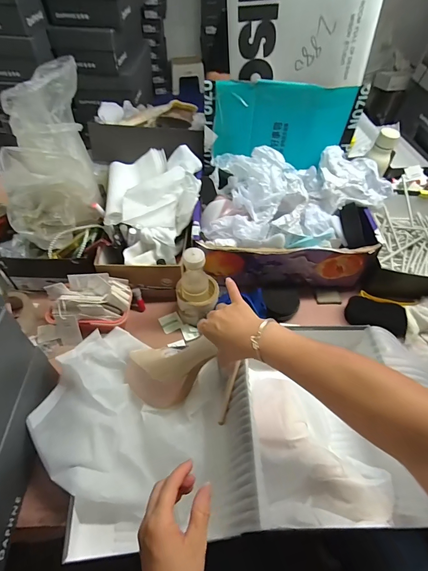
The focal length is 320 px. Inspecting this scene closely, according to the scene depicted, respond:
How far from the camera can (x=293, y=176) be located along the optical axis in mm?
694

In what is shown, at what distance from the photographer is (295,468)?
47.3 cm

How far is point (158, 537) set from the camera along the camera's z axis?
315 mm

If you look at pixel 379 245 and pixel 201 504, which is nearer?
pixel 201 504

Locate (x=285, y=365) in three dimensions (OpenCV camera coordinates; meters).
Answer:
(0.084, 0.094, 0.373)

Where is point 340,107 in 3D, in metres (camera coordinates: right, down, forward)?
(0.281, -0.397, 0.704)

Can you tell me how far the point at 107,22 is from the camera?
0.772 meters

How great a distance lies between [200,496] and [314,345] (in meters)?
0.213

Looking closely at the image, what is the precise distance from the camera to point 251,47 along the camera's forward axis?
24.71 inches

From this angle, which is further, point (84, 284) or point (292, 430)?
point (84, 284)

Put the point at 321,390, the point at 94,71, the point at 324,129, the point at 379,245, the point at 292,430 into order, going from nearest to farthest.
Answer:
1. the point at 321,390
2. the point at 292,430
3. the point at 379,245
4. the point at 324,129
5. the point at 94,71

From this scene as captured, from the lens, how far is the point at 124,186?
2.413 feet

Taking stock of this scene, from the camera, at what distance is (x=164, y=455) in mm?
466

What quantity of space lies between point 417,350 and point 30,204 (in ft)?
2.984

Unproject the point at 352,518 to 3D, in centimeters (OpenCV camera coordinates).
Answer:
(19.1, 32.3, 43.8)

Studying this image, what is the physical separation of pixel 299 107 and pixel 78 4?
58.6 centimetres

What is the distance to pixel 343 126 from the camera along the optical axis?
2.404 ft

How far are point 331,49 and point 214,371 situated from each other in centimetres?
66.2

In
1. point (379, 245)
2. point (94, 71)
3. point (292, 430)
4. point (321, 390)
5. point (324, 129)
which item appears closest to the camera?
point (321, 390)

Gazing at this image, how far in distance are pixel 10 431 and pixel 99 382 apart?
0.139 m

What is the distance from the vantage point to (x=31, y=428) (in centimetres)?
49.1

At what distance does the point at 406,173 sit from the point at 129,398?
1.003m

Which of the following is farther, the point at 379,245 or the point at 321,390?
the point at 379,245
